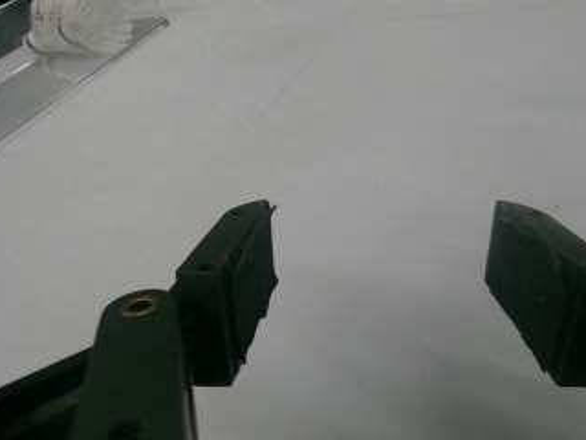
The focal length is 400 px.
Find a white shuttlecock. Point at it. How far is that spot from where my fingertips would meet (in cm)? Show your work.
Where the fingertips would meet: at (380, 243), depth ≈ 11.2 cm
White shuttlecock: at (79, 26), depth ≈ 41.0 cm
Ahead = object depth - fingertip depth = 41.0 - 11.2 = 29.8 cm
Right of the fingertips ≈ -28.9 cm
Down from the fingertips ≈ -20.7 cm
Distance = √(ahead² + right² + down²) = √(29.8² + (-28.9)² + (-20.7)²) = 46.4 cm
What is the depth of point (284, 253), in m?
0.169
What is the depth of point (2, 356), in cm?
16.8
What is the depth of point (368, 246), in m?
0.160
